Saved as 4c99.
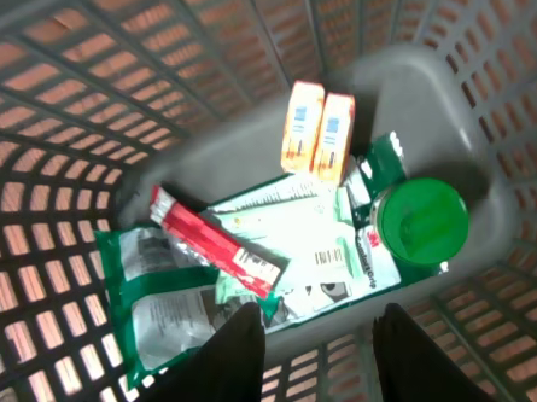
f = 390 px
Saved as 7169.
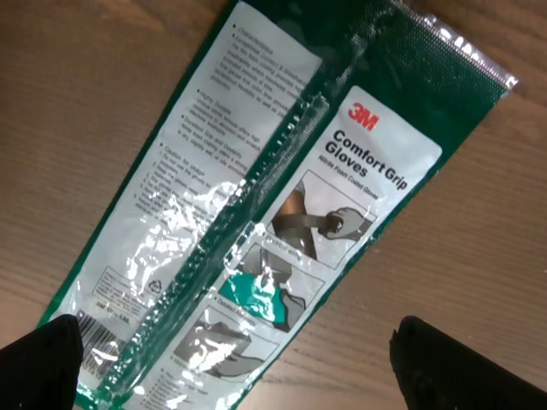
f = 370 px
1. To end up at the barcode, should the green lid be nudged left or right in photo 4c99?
left
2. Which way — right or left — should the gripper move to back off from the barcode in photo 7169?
right
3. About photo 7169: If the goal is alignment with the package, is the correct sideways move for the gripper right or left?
right
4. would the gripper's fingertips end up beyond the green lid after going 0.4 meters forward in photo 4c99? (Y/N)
Y.
